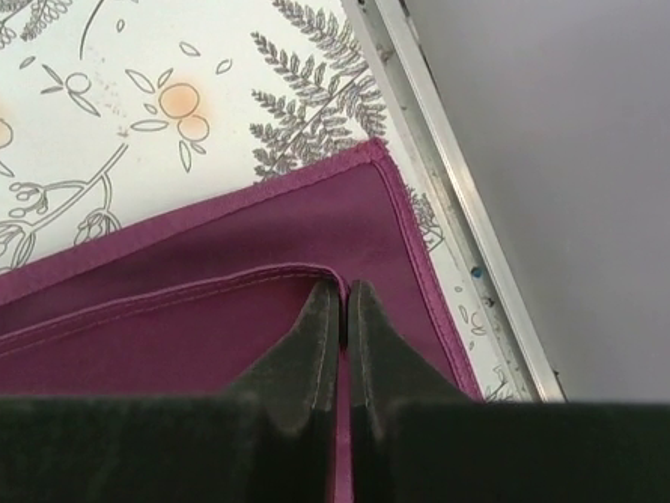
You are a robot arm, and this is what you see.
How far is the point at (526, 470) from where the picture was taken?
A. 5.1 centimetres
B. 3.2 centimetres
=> B. 3.2 centimetres
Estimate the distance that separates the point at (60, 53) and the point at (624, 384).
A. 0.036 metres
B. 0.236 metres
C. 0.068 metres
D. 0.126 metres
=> B. 0.236 metres
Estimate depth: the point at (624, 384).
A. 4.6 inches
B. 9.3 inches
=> B. 9.3 inches
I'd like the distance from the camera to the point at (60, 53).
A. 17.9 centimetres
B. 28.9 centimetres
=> A. 17.9 centimetres
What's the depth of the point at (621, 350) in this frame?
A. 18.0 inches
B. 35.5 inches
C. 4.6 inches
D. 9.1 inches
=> D. 9.1 inches
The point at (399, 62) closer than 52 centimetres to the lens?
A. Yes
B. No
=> A. Yes
